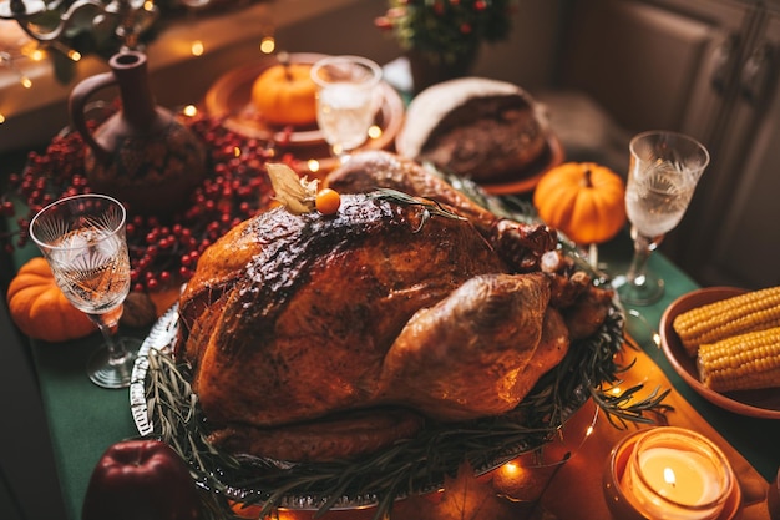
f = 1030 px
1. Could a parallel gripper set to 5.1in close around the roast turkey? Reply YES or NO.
NO.
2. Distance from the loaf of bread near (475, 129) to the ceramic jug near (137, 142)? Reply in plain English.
Measured point to point, the ceramic jug near (137, 142) and the loaf of bread near (475, 129) are 15.3in apart.
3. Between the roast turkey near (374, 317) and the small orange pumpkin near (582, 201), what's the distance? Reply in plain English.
In the real scene, the roast turkey near (374, 317) and the small orange pumpkin near (582, 201) are separated by 14.1in, point to point.
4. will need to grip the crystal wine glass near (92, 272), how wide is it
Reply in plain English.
The span of the crystal wine glass near (92, 272) from edge to edge is 2.5in.
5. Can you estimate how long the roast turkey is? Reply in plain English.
The estimated length of the roast turkey is 13.4in.
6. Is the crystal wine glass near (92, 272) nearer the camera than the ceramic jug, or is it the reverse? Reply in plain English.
In this photo, of the crystal wine glass near (92, 272) and the ceramic jug, the one closer to the camera is the crystal wine glass.
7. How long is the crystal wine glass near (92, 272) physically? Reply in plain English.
Measured end to end, the crystal wine glass near (92, 272) is approximately 6.7in.
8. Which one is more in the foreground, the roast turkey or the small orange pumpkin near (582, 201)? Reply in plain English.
From the camera's viewpoint, the closer of the roast turkey and the small orange pumpkin near (582, 201) is the roast turkey.
